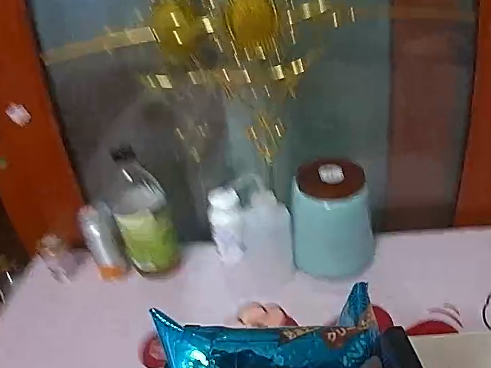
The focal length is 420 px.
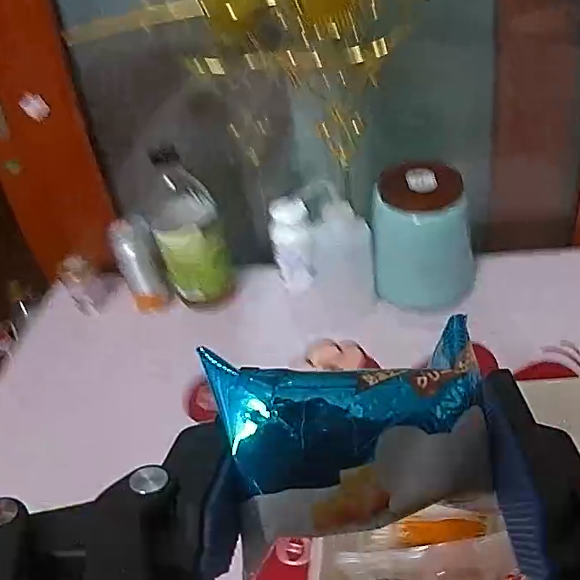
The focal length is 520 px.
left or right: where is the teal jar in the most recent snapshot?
right

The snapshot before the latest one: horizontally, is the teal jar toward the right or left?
right

